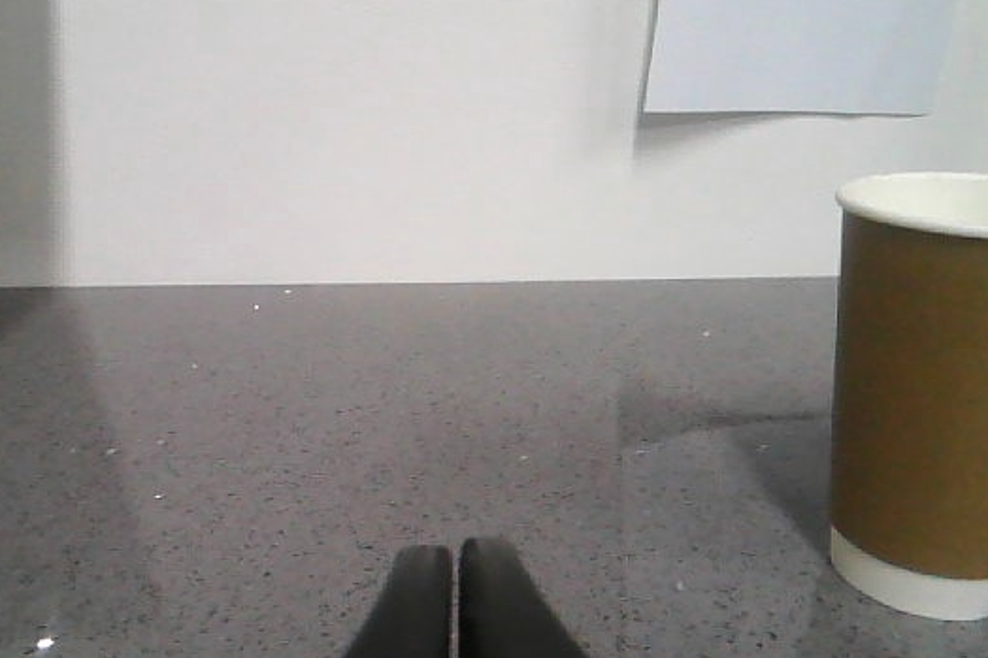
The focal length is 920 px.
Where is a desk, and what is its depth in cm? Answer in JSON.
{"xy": [246, 525], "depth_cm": 33.8}
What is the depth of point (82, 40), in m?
0.60
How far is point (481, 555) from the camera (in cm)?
11.0
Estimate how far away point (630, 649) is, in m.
0.28
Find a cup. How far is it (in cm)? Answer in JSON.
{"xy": [951, 391], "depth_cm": 26.8}
